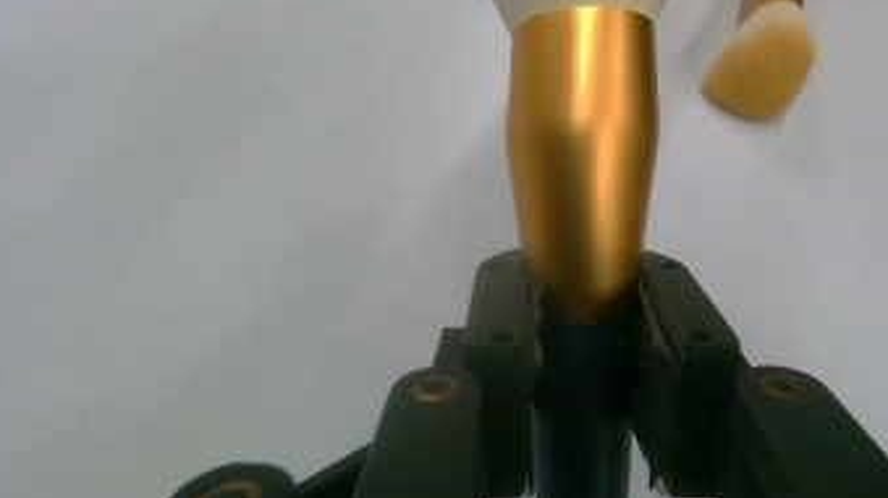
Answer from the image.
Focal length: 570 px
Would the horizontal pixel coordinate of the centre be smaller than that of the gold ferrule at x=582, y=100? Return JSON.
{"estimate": "yes"}
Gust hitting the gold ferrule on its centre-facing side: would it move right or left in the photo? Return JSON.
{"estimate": "right"}
